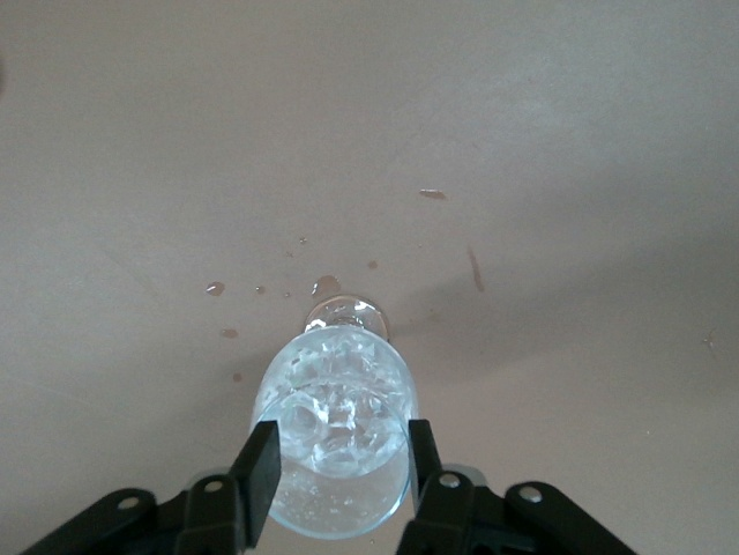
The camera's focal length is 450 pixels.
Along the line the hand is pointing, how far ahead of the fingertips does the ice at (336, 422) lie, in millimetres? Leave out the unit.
8
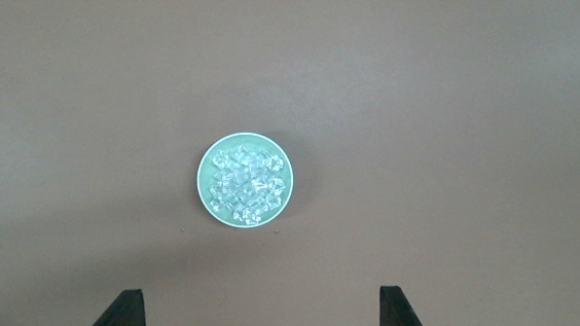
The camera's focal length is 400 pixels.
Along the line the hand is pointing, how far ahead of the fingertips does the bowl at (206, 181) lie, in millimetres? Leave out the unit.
405
